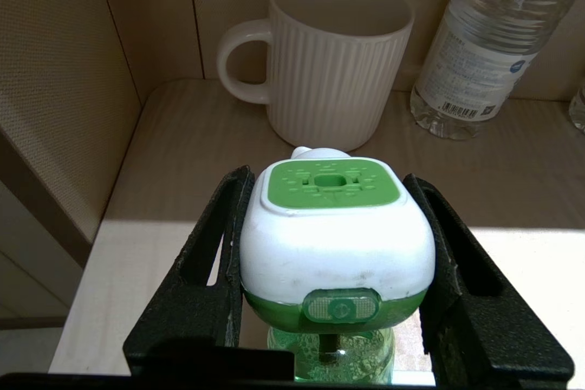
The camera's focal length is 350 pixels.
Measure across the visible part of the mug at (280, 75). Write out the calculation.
Physical span ~ 12.2 cm
Endpoints: (219, 75), (395, 75)
Span in pixels = 395 - 219 = 176 px
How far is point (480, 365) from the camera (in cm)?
6.0
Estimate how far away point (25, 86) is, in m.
0.150
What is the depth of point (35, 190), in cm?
16.4
